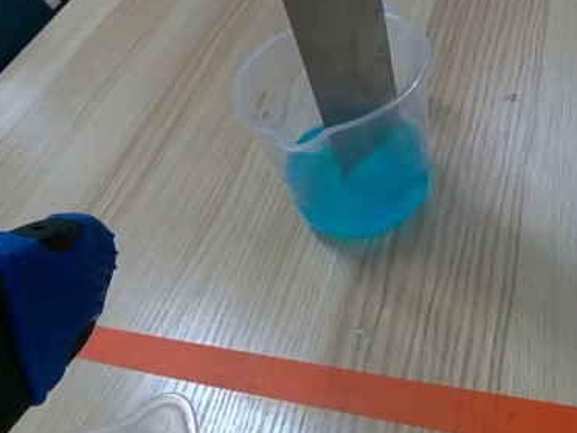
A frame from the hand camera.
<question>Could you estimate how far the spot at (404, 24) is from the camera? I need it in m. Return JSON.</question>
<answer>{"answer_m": 0.29}</answer>
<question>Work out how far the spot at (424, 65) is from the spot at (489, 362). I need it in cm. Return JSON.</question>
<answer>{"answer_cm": 13}</answer>
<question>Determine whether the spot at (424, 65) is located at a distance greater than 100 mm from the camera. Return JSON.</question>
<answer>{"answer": true}</answer>
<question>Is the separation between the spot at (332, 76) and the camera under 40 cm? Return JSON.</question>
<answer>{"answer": true}</answer>
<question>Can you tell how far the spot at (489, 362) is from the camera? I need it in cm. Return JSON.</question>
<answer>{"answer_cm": 26}</answer>
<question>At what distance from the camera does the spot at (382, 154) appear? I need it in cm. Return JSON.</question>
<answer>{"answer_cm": 27}</answer>
